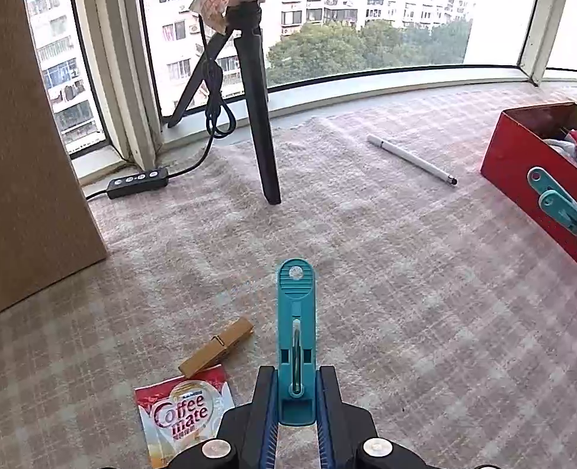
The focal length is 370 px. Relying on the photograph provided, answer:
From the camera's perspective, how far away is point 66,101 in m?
0.340

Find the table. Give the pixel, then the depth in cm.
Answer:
(423, 325), 25.4 cm

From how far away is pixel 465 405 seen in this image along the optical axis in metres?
0.208

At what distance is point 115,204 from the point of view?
1.153 feet

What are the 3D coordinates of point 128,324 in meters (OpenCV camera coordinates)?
(-0.123, 0.066, 0.254)

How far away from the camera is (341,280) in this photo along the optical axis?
0.930 feet

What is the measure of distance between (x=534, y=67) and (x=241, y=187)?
0.825 metres

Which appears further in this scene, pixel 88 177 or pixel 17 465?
pixel 88 177

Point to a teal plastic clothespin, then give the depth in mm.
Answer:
(295, 337), 112 mm

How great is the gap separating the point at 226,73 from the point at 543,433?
0.510 meters

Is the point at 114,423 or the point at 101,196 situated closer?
the point at 114,423

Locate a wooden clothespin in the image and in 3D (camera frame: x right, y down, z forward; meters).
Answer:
(217, 347), at (-0.048, 0.074, 0.230)

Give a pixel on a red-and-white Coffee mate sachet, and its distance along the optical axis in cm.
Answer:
(183,414), 20.3 cm

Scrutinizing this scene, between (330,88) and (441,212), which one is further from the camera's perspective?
(330,88)

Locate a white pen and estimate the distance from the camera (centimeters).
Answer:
(414, 160), 39.7 centimeters

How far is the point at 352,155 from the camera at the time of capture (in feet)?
1.325

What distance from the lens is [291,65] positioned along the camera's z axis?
18.91 inches

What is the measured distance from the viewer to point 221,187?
0.363 meters

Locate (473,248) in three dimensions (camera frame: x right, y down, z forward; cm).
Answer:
(17.3, 0.9, 31.1)

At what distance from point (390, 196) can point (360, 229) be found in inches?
2.43

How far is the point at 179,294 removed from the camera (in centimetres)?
27.3

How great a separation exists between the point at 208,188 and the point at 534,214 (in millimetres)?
356
